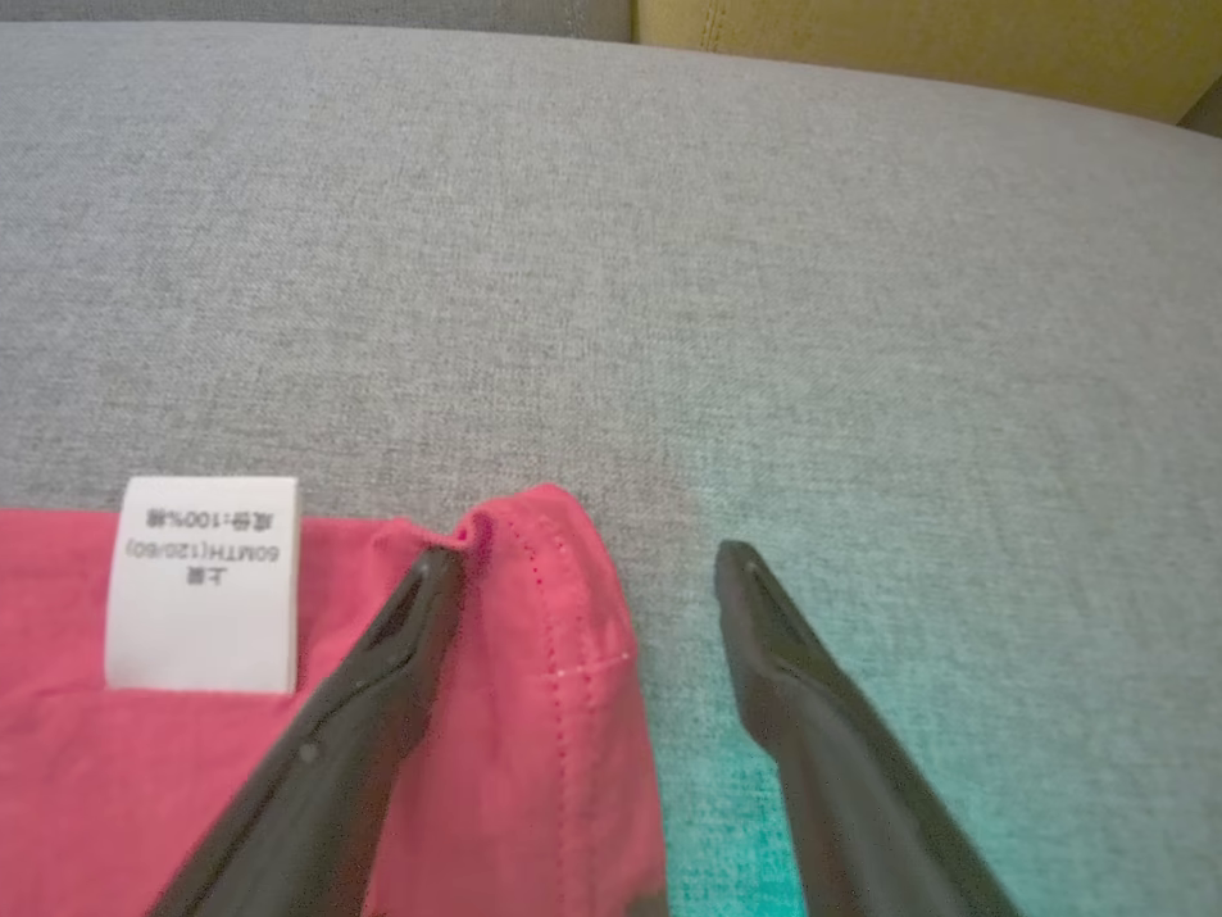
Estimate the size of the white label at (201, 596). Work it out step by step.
Actual size ≈ 3.1 cm
Edge pixels: (200, 689), (203, 477)
Apparent size = √((203 - 200)² + (689 - 477)²) = 212 px
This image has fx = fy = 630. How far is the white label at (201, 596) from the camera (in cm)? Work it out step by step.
Depth = focal length · actual size / apparent size = 630 · 3.1 / 212 = 9.2 cm
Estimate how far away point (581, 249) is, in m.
0.149
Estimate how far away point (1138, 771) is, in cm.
10.8
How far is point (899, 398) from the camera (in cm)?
13.7
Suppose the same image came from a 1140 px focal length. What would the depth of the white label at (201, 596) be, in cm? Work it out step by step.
Depth = focal length · actual size / apparent size = 1140 · 3.1 / 212 = 16.7 cm
